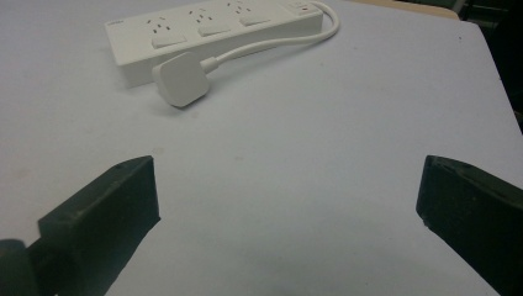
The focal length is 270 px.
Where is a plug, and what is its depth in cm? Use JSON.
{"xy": [179, 74], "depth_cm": 20.8}
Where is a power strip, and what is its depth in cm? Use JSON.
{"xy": [206, 27], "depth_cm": 25.8}
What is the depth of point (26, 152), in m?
0.19
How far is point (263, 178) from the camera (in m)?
0.18
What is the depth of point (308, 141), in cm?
19.9
